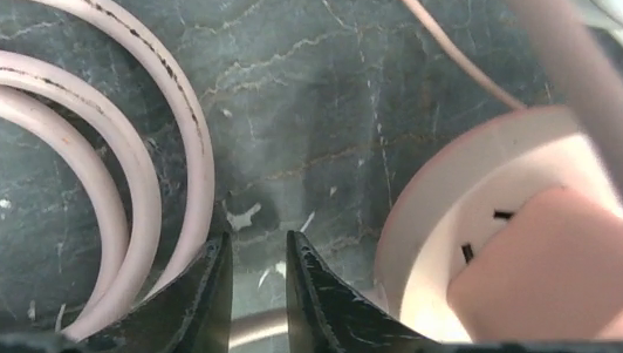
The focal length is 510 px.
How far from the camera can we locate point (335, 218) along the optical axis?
16.7cm

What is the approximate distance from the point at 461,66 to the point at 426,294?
3.13 inches

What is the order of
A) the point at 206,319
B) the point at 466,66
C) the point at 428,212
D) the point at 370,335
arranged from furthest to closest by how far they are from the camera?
1. the point at 466,66
2. the point at 428,212
3. the point at 206,319
4. the point at 370,335

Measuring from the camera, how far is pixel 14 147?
4.58 inches

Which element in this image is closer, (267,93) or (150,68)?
(150,68)

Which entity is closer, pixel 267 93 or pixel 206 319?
pixel 206 319

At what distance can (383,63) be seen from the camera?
0.157 m

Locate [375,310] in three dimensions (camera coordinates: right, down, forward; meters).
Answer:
(0.011, 0.024, 0.091)

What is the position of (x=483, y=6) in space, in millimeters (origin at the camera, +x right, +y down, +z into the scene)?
(54, -54, 168)

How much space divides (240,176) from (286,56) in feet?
0.119

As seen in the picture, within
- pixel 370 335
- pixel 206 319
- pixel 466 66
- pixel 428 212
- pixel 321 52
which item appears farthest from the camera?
pixel 466 66

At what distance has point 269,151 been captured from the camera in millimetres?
149

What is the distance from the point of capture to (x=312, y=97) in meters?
0.149

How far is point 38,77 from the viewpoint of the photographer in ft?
0.365

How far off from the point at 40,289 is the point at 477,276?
0.113 meters

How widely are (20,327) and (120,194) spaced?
0.046 meters

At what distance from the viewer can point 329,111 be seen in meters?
0.154

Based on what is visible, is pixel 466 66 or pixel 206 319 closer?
pixel 206 319

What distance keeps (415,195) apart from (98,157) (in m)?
0.081

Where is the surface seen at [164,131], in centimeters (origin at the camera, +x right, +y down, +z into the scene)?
(-3.9, -1.2, 13.2)

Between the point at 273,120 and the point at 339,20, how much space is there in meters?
0.034

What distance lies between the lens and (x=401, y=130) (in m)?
0.168

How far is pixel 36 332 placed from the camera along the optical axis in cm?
13.3
